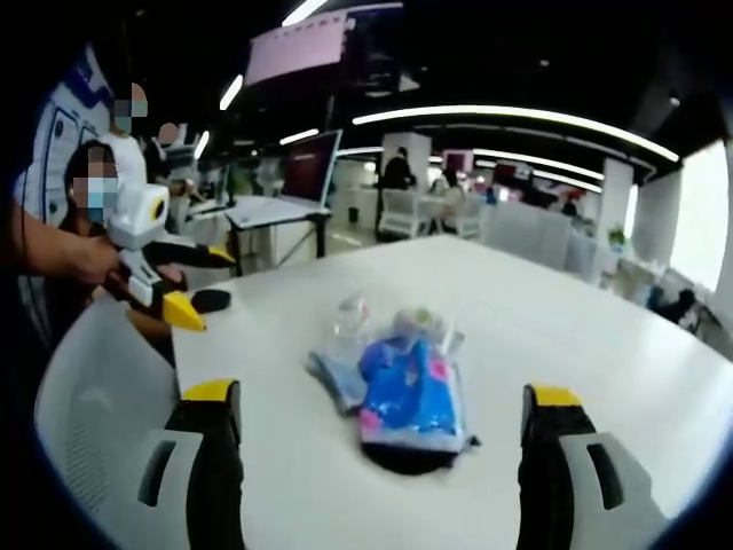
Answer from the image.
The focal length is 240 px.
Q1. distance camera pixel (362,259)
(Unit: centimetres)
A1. 74.7 centimetres.

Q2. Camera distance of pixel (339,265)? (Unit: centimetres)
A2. 68.4 centimetres.

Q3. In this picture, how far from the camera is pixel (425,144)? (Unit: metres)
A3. 4.901 metres.

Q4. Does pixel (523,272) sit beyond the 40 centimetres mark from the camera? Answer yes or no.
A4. Yes.

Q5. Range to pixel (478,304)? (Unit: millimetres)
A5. 522 millimetres.

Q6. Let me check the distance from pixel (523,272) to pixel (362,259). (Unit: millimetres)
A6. 574 millimetres.

